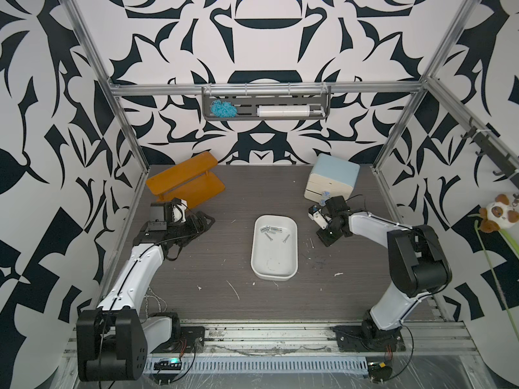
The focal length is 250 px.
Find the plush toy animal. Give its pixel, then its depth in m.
(498, 214), 0.612 m
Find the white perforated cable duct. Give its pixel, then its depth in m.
(195, 366), 0.711 m
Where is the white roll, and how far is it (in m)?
(263, 111), 0.916 m
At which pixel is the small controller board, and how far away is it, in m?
(175, 364), 0.733 m
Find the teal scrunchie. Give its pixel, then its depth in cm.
(224, 109), 91.9 cm
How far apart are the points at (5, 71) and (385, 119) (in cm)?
124.8
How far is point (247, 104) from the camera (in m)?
0.945
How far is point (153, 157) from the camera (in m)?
1.212
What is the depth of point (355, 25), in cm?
79.4
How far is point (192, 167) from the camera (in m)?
1.020
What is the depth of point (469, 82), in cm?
75.3
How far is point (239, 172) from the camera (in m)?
1.214
